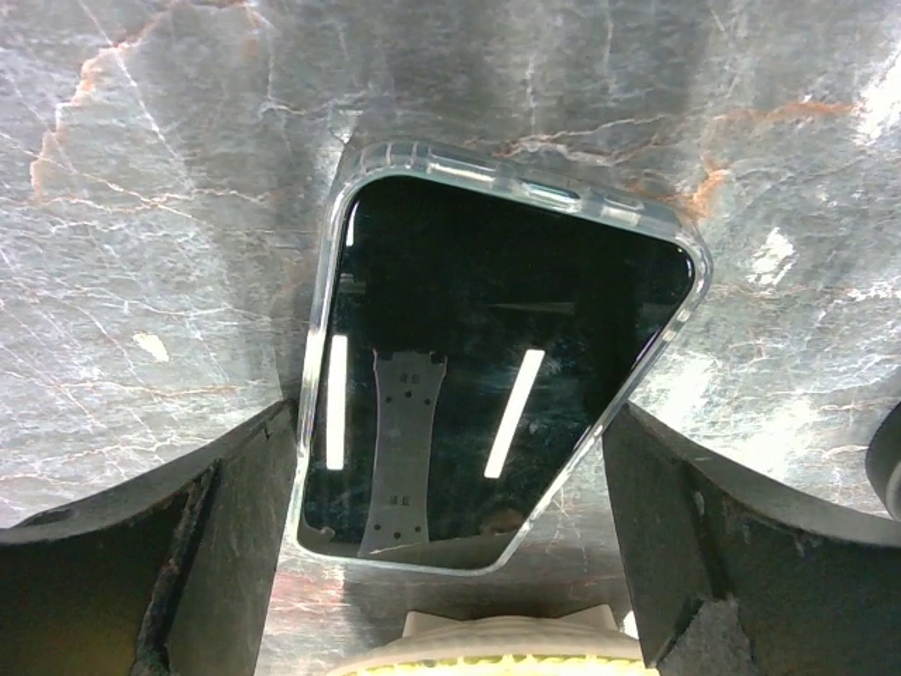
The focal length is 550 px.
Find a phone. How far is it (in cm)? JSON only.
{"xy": [499, 299], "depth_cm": 10.8}
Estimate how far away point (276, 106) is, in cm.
9.4
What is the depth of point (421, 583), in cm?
23.5
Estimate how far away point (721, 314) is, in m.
0.126
